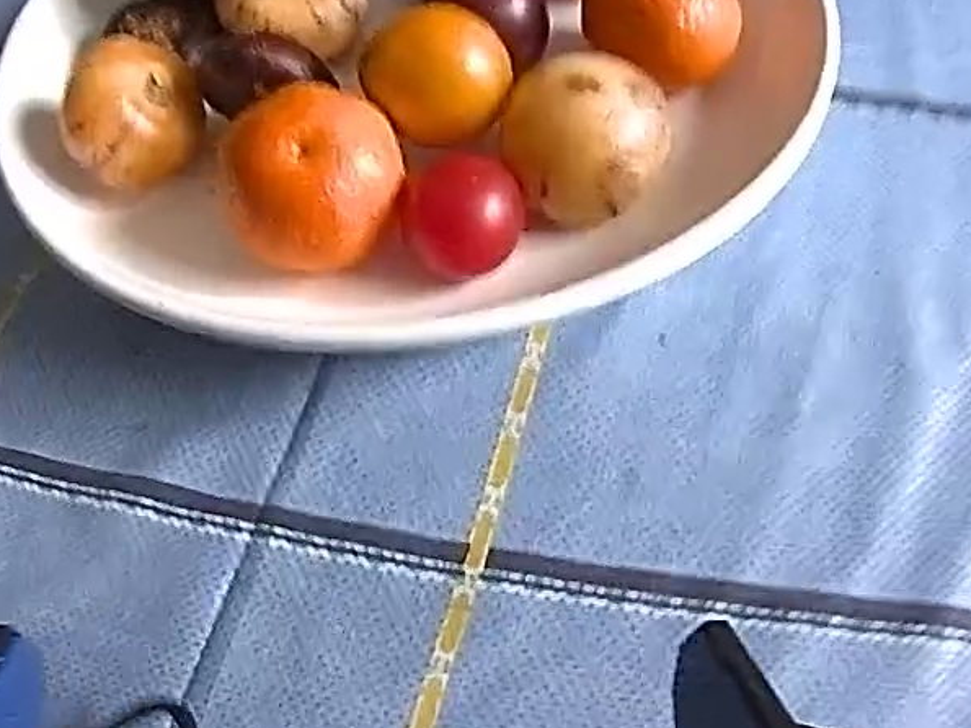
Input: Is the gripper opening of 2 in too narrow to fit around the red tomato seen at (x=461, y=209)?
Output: No.
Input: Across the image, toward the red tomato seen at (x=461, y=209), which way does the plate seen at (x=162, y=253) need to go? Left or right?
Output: Right.
